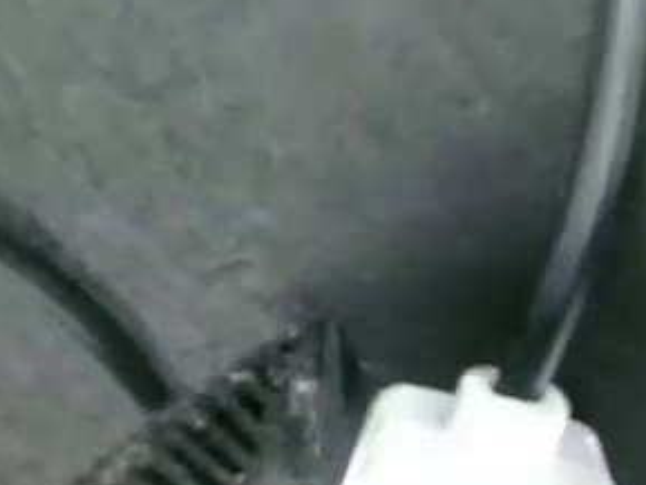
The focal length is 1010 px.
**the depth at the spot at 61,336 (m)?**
~0.126 m

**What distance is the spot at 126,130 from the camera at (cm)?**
~11.0 cm

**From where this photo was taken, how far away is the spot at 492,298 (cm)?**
~11.7 cm

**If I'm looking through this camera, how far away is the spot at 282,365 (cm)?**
~11.6 cm

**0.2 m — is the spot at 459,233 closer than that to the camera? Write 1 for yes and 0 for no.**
1

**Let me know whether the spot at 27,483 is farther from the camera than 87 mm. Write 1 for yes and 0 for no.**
1

